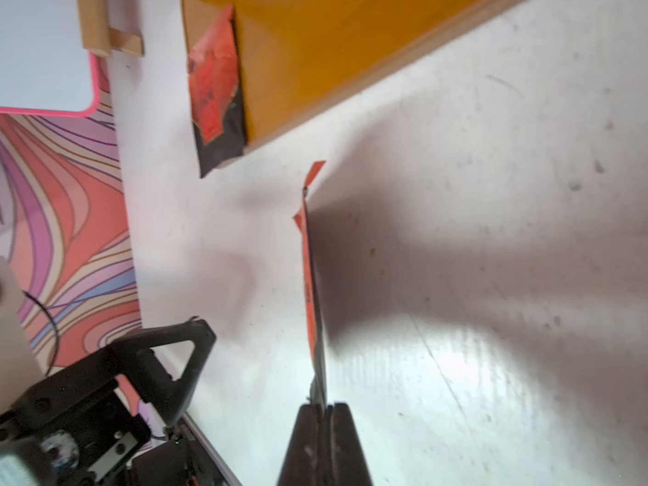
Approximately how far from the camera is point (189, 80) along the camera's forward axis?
248 mm

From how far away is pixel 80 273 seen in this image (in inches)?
23.17

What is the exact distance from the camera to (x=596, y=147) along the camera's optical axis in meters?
0.078

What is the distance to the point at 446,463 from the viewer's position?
0.403ft

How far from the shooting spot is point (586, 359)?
0.279 feet

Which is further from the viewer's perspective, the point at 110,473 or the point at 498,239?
the point at 110,473

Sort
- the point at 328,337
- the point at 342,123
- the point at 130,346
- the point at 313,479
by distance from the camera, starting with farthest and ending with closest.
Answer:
the point at 130,346
the point at 328,337
the point at 342,123
the point at 313,479

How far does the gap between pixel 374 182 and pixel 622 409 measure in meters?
0.103

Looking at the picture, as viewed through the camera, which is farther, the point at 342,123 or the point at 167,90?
the point at 167,90

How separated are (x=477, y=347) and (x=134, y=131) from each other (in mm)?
532

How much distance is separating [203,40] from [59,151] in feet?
1.721

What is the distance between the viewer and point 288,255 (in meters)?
0.194

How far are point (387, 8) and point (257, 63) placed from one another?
0.093 m

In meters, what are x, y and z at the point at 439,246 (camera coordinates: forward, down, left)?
(0.114, 0.001, -0.043)

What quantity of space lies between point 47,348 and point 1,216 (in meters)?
0.224

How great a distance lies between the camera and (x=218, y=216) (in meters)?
0.267

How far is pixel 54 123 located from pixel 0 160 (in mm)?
100

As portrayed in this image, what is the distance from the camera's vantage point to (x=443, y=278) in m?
0.115

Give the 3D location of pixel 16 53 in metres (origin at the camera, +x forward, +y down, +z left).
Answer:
(0.340, -0.191, 0.331)

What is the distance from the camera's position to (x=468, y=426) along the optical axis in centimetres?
11.4

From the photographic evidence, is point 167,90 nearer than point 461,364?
No

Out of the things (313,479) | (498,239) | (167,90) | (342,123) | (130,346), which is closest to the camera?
(313,479)

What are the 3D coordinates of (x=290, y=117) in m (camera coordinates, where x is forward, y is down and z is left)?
(0.162, -0.061, 0.017)
